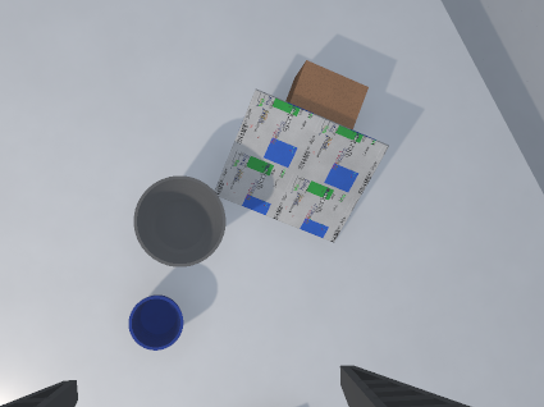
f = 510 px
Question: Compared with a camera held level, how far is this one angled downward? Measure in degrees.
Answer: About 79 degrees.

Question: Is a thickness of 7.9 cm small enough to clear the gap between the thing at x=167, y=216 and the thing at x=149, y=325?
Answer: No.

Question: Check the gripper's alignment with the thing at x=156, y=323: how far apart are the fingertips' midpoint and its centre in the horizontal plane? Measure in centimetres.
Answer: About 5.2 cm.

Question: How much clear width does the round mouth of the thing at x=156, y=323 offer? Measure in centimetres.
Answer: About 4.9 cm.

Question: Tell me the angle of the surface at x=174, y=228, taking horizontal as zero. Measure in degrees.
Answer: About 0 degrees.

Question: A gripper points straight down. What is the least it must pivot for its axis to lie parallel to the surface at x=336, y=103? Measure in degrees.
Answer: About 90 degrees.

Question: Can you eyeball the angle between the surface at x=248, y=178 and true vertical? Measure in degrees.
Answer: About 58 degrees.

